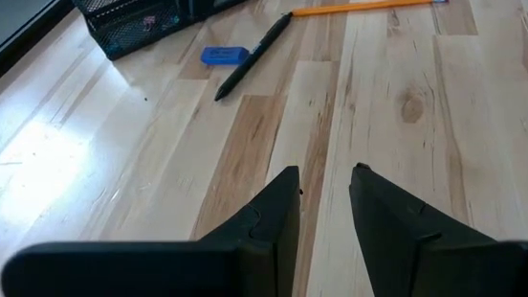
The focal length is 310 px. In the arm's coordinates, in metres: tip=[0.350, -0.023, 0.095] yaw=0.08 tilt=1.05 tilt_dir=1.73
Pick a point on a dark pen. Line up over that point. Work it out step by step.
Dark pen: at (252, 56)
Where the gripper would land: (341, 267)
Gap right in the image ~ -0.075 m
Gap up in the image ~ 0.202 m
Image right, in the arm's axes = (cos(yaw), sin(yaw)) = (cos(0.08), sin(0.08)) = (0.997, 0.080)
Image up, in the arm's axes = (-sin(yaw), cos(yaw)) = (-0.080, 0.997)
Move = gap right * image right + gap up * image up = -0.075 * (0.997, 0.080) + 0.202 * (-0.080, 0.997) = (-0.091, 0.195) m
Target = tip + move = (0.350, -0.023) + (-0.091, 0.195) = (0.259, 0.172) m
Distance to move = sqrt((-0.091)**2 + 0.195**2) = 0.215 m
Lined up before the move (within 0.02 m)? 0.215 >= 0.02, so no
